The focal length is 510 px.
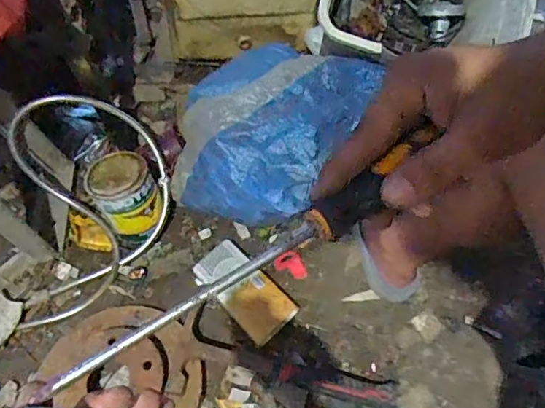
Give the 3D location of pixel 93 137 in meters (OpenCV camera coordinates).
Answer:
(-0.354, -0.132, 1.014)

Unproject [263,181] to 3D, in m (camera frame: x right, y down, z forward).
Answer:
(-0.014, -0.035, 0.782)

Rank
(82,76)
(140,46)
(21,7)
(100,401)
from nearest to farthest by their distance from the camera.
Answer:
(100,401)
(21,7)
(82,76)
(140,46)

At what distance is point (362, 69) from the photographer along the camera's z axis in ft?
2.666

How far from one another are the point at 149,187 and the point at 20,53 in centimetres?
41.3

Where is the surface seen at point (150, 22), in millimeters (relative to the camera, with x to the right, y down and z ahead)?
(-281, -420, 1180)

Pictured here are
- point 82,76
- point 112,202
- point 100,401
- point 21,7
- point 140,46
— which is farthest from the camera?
point 140,46

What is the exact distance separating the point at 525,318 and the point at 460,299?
9.7cm

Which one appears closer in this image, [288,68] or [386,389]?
[386,389]

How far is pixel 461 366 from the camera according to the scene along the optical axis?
0.757 m

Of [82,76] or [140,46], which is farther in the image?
[140,46]

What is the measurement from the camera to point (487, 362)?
756 mm

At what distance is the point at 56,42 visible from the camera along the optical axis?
3.360 ft

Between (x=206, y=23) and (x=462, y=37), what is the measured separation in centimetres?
48.9

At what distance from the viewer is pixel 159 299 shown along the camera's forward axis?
32.73 inches

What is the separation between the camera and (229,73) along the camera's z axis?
84.6 cm

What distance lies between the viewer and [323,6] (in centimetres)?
75.3

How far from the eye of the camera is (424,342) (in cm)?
78.5

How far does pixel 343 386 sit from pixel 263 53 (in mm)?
540

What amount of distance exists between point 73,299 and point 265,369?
13.67 inches

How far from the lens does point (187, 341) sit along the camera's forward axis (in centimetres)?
77.4

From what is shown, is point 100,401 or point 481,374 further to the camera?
point 481,374

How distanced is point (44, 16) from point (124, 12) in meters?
0.197
